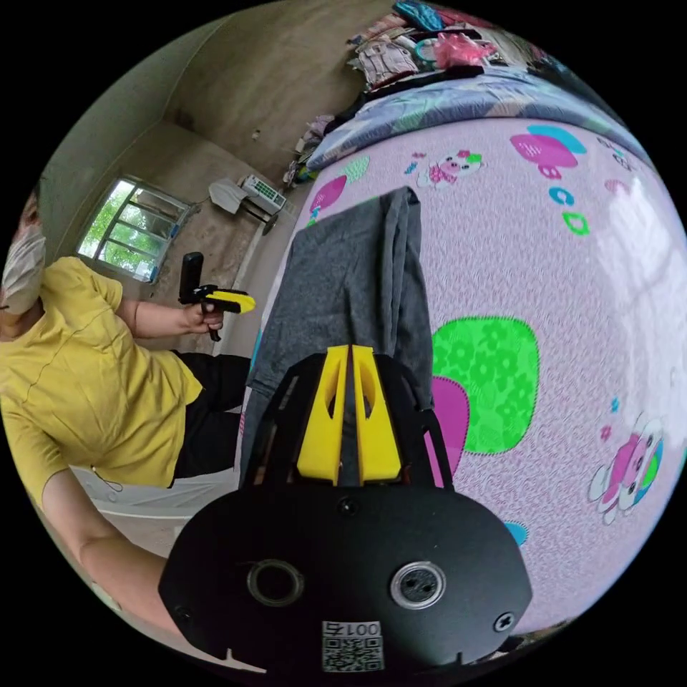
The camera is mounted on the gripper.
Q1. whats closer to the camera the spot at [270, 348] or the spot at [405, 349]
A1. The spot at [405, 349].

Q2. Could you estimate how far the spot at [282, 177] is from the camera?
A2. 2.553 metres.

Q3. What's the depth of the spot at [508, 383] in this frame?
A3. 0.170 metres.

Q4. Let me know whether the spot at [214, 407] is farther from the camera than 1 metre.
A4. No.

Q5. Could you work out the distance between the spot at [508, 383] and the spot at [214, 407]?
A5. 0.766 metres.

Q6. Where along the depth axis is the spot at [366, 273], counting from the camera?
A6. 0.281 metres.

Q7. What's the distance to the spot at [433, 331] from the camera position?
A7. 0.235 metres.

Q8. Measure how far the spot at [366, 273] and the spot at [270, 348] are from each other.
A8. 0.230 metres.

